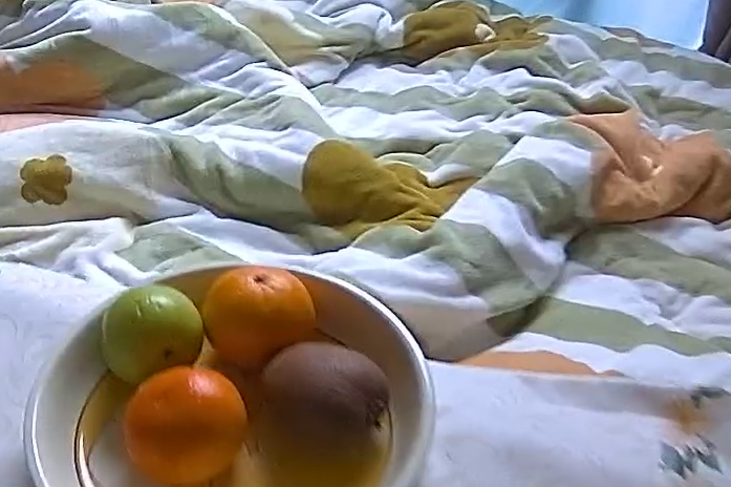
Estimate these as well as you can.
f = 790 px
Q1. What's your best estimate of how long the brown kiwi @ (327, 389) is?
A1. That's around 2.4 in.

Q2. How wide is the brown kiwi @ (327, 389), for grasping purposes?
A2. About 1.7 in across.

Q3. Looking at the picture, what's the actual width of the small orange @ (188, 418)?
A3. Maybe 2.2 in.

